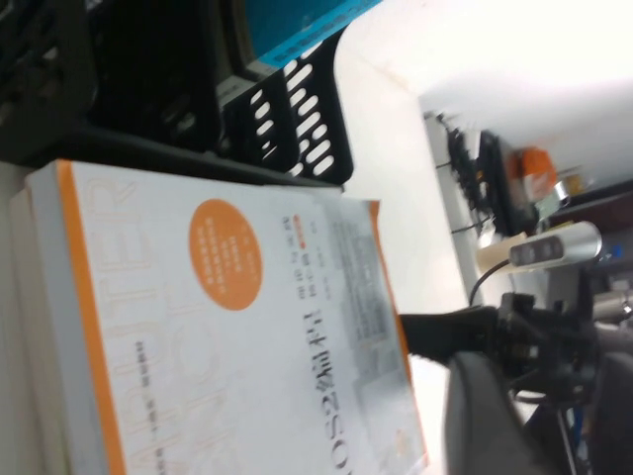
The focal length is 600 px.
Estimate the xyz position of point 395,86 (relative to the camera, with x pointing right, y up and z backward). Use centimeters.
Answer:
(14.5, 28.0, -105.3)

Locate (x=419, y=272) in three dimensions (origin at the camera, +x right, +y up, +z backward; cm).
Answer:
(15.9, -4.0, -88.8)

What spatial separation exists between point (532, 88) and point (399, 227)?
520mm

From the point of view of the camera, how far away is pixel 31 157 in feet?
0.893

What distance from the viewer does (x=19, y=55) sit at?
0.923ft

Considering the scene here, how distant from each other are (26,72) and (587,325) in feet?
1.220

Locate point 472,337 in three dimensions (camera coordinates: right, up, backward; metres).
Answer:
(0.110, -0.064, -0.415)

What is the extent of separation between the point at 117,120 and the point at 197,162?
2.76 inches

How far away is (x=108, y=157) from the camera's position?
285 millimetres

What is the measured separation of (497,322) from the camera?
40.6 cm

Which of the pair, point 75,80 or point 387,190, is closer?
point 75,80

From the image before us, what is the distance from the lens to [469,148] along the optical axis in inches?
52.46

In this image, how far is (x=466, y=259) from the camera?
1.146 metres

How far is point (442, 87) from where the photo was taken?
109.8 centimetres

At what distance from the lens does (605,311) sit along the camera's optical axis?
42.6cm

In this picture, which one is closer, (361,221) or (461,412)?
(461,412)

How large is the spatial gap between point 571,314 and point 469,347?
7.4 centimetres

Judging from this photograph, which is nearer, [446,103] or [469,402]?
[469,402]

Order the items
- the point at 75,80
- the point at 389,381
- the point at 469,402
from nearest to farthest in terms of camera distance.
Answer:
the point at 469,402 → the point at 75,80 → the point at 389,381

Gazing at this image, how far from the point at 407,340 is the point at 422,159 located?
0.700 meters

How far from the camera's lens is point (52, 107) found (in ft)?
0.856

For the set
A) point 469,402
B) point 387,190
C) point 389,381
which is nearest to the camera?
point 469,402

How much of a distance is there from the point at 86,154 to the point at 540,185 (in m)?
1.658
